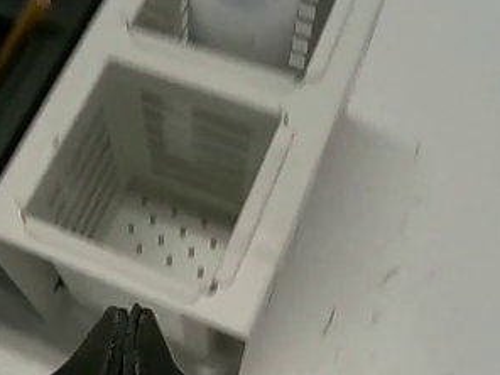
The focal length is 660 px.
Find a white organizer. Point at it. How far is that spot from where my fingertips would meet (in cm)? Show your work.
Where the fingertips would meet: pixel (129, 323), depth ≈ 14.9 cm
White organizer: pixel (154, 184), depth ≈ 35.5 cm
Forward = object depth - fingertip depth = 35.5 - 14.9 = 20.6 cm
Right of the fingertips ≈ 0.5 cm
Down from the fingertips ≈ -5.1 cm
Distance = √(forward² + right² + down²) = √(20.6² + 0.5² + (-5.1)²) = 21.2 cm
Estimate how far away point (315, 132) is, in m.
0.25
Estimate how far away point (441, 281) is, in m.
0.35
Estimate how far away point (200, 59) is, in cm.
26.2
